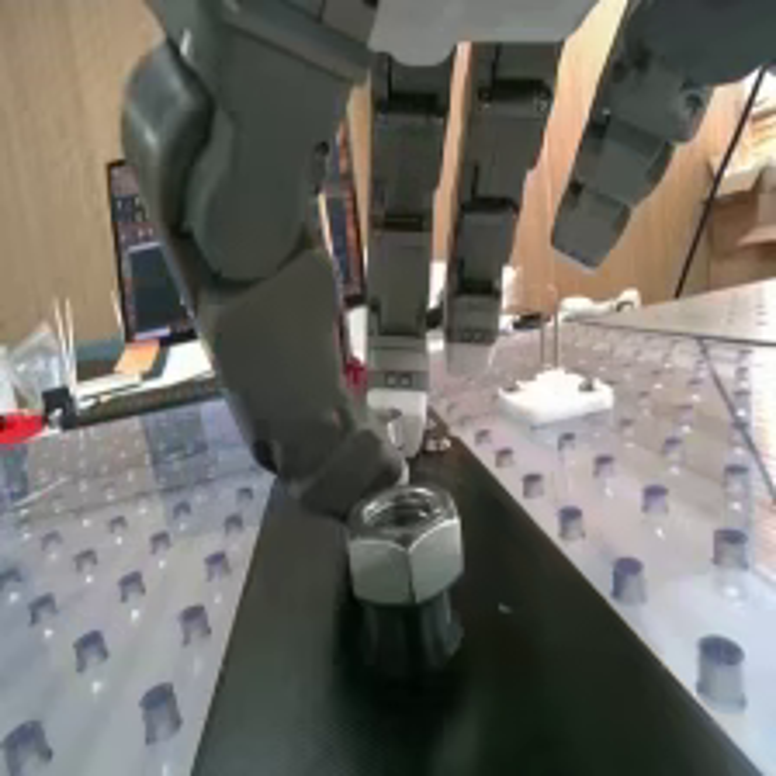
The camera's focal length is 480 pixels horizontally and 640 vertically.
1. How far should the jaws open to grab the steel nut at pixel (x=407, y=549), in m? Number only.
0.017
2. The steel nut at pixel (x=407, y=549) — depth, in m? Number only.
0.073
